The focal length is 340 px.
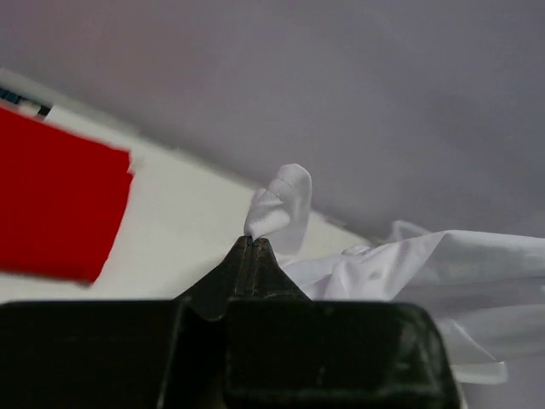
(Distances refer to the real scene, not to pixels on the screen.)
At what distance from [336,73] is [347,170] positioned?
23.2 centimetres

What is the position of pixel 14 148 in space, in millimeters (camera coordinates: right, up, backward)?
(-350, 82, -461)

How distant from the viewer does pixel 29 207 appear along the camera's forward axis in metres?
0.430

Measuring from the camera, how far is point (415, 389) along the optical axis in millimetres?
29

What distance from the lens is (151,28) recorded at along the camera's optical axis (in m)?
0.497

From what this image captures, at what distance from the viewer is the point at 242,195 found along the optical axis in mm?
693

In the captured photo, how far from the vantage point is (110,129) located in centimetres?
59.8

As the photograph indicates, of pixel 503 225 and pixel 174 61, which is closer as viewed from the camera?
pixel 174 61

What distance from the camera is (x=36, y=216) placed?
428mm

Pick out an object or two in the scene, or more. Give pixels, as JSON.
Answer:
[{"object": "cloth", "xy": [277, 205]}]

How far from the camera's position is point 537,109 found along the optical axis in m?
0.597

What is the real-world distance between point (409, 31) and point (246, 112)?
289 mm

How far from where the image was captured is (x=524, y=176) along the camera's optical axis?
0.731 meters

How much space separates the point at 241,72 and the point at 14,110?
1.163 ft

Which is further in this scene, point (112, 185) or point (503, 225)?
point (503, 225)

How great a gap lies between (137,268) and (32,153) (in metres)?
0.221

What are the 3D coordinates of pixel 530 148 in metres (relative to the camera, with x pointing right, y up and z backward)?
(0.535, 0.119, -0.668)

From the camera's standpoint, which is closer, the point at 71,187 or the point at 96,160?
the point at 71,187
